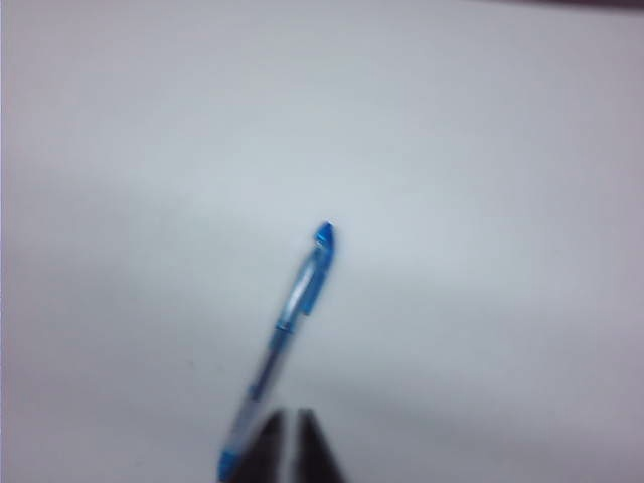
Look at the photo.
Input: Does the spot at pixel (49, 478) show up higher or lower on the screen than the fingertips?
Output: lower
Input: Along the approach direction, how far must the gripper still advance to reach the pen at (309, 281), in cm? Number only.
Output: 15
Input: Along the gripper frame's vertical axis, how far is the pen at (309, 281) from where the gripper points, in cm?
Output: down: 8
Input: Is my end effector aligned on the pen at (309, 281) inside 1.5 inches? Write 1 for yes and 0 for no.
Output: 0
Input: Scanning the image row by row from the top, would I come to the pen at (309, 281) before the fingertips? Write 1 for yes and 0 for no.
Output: 1
